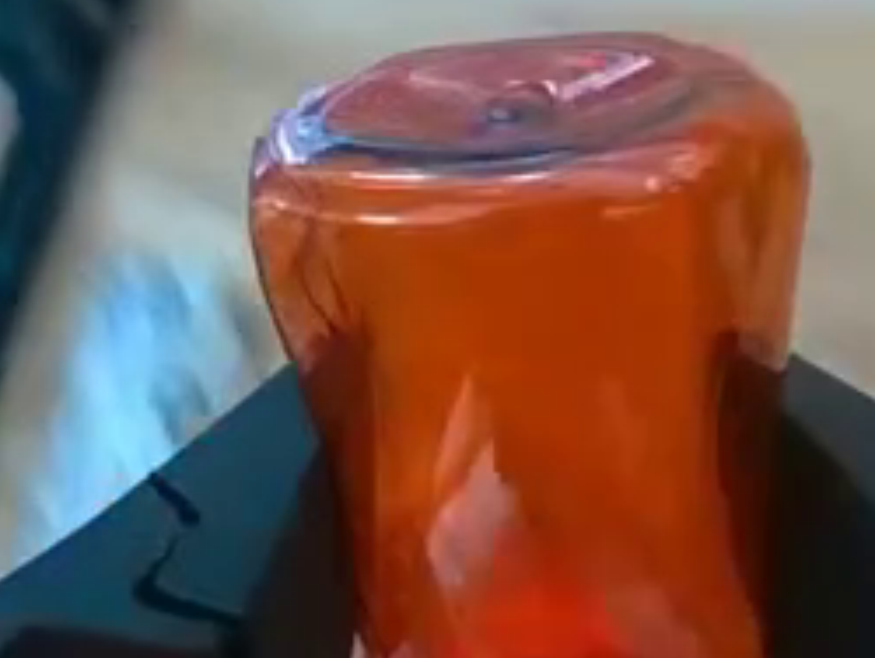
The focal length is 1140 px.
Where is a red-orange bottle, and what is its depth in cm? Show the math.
Position in the image: (533, 400)
Endpoints: (316, 434), (768, 434)
Apparent size = 768 - 316 = 452 px
Physical size ~ 3.5 cm
Distance = focal length * physical size / apparent size = 1140 * 3.5 / 452 = 8.8 cm
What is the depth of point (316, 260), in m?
0.08
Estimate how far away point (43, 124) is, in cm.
68.8
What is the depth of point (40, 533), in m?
0.58
